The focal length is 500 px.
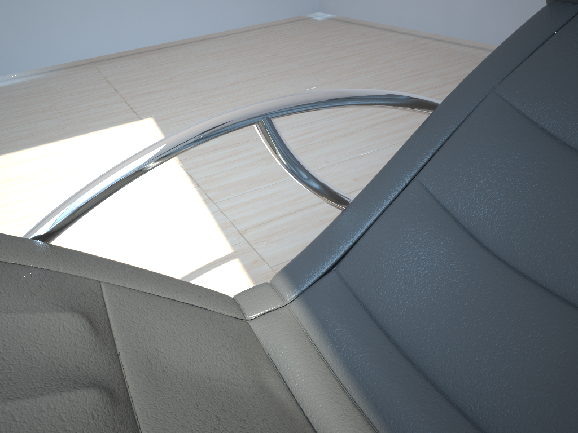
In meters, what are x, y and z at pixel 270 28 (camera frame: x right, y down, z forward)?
(-0.18, -1.84, 4.90)

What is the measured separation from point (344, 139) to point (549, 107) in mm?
1570

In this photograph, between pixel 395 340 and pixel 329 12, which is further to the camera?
pixel 329 12

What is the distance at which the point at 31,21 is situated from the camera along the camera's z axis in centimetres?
405

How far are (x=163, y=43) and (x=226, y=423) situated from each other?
14.9 feet

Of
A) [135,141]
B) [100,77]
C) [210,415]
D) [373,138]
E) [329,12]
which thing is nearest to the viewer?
[210,415]

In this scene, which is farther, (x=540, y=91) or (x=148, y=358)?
(x=540, y=91)

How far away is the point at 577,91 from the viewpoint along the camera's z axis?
0.78 m

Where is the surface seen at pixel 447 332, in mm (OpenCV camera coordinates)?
(218, 159, 688)

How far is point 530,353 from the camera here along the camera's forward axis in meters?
0.61

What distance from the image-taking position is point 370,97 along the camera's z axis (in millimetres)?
863

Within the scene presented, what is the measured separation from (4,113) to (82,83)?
65cm

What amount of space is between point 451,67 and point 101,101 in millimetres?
2272

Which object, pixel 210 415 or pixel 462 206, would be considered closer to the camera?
pixel 210 415

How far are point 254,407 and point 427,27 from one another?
3.80 meters

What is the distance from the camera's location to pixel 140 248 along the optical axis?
5.60 feet

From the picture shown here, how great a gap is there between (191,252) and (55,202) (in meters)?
0.80

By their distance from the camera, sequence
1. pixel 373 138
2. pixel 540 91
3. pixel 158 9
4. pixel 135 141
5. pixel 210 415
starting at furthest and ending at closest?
pixel 158 9 > pixel 135 141 > pixel 373 138 > pixel 540 91 > pixel 210 415

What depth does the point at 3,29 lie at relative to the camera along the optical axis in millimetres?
3988

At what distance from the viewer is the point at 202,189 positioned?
2.05 metres

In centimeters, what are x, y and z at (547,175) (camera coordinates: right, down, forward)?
(38, -6, 73)

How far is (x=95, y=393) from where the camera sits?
1.58 feet

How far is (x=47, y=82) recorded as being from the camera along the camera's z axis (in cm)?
392
